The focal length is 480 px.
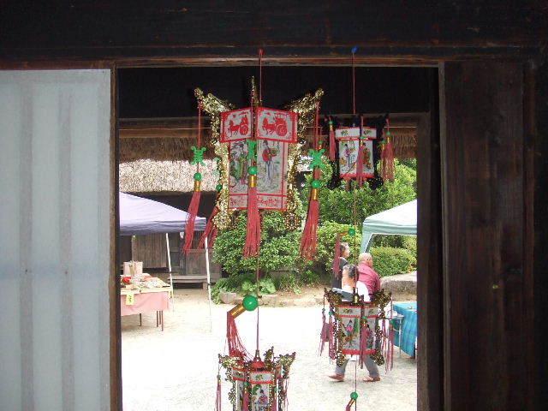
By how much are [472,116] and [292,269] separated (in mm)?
7117

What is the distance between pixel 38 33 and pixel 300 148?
120 cm

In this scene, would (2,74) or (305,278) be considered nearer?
(2,74)

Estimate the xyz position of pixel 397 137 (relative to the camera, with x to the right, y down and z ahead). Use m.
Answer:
(0.97, -0.53, 3.79)

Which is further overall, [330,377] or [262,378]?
[330,377]

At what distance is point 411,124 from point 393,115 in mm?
318

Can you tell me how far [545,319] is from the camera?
1825 millimetres

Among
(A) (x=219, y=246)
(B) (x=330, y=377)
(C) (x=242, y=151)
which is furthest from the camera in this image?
(A) (x=219, y=246)

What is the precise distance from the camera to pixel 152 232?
667 centimetres

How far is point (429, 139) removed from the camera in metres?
2.93

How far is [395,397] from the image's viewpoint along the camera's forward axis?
3.92 m

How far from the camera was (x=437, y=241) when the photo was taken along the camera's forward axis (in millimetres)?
2920

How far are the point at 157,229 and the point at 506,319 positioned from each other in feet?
17.8

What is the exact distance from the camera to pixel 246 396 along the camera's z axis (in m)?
2.09

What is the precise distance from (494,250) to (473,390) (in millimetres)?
527

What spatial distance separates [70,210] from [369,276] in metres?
2.91

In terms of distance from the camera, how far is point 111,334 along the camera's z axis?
1.78m

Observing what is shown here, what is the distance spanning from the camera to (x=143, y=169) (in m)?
8.56

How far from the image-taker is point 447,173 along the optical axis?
5.92ft

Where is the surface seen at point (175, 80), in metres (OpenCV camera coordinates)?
(-0.61, -0.77, 2.96)

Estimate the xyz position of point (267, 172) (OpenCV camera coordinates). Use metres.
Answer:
(-0.03, -0.15, 2.26)

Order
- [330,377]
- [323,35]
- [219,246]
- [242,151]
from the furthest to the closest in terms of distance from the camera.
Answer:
[219,246], [330,377], [242,151], [323,35]

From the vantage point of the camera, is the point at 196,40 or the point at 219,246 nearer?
the point at 196,40
